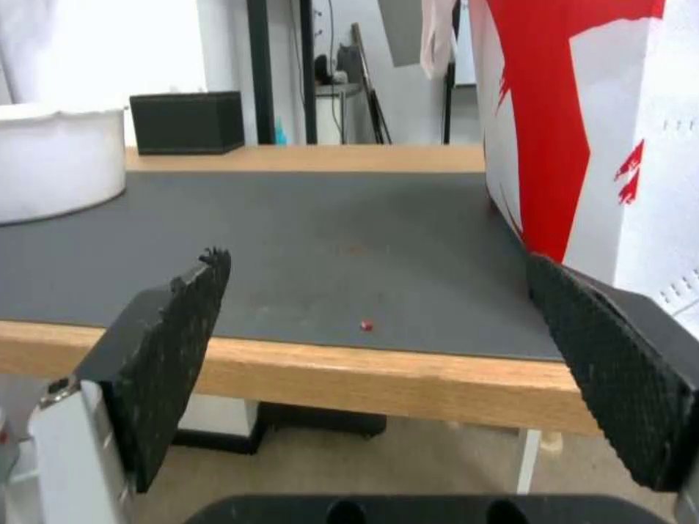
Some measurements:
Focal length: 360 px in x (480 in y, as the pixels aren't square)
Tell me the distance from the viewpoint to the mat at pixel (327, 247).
355mm.

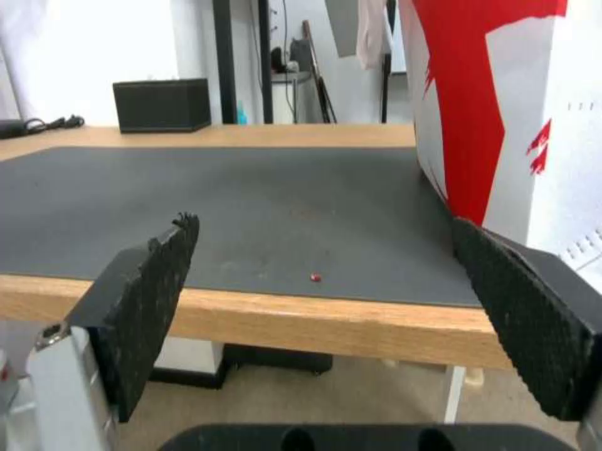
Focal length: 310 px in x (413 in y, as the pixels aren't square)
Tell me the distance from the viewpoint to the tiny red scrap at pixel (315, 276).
252mm.

